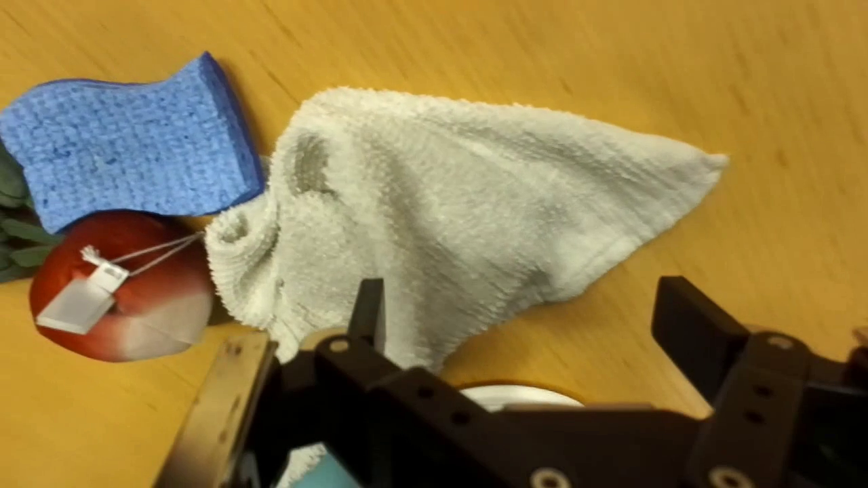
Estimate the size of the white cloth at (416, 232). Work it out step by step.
Physical size ~ 20.7 cm
Endpoints: (219, 216), (633, 250)
Size in the image = sqrt((633 - 219)**2 + (250 - 216)**2) = 415 px
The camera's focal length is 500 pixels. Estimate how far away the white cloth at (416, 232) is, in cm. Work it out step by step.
Distance from the camera = focal length * physical size / size in the image = 500 * 20.7 / 415 = 24.9 cm
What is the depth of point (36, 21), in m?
0.218
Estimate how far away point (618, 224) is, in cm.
25.2
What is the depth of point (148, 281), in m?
0.223
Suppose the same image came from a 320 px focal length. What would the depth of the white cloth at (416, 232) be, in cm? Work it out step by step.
Distance from the camera = focal length * physical size / size in the image = 320 * 20.7 / 415 = 16.0 cm
